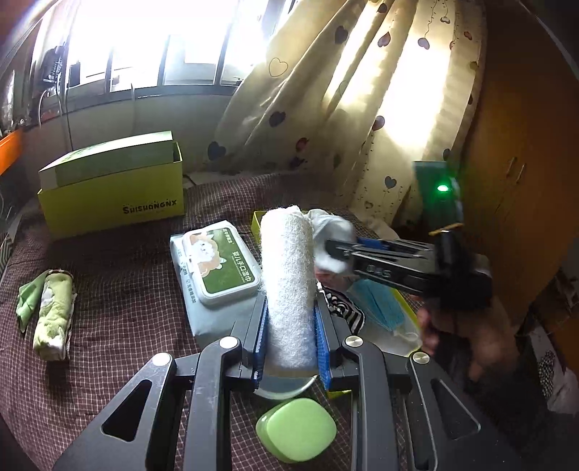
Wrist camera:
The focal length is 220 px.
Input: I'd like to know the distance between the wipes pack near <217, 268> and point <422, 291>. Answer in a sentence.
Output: A straight line from the wipes pack near <217, 268> to point <422, 291> would be 180 millimetres long.
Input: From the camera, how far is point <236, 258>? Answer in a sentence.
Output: Relative to the camera, point <236, 258> sits at a depth of 221 millimetres.
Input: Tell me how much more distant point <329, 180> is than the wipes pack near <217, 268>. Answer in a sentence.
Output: Along the optical axis, point <329, 180> is offset behind the wipes pack near <217, 268> by 494 millimetres.
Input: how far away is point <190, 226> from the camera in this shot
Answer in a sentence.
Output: Point <190, 226> sits 328 millimetres from the camera.
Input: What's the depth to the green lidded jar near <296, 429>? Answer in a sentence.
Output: The distance from the camera to the green lidded jar near <296, 429> comes out to 117 millimetres.
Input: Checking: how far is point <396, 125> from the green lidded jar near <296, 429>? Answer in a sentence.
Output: Measured point to point, point <396, 125> and the green lidded jar near <296, 429> are 851 millimetres apart.
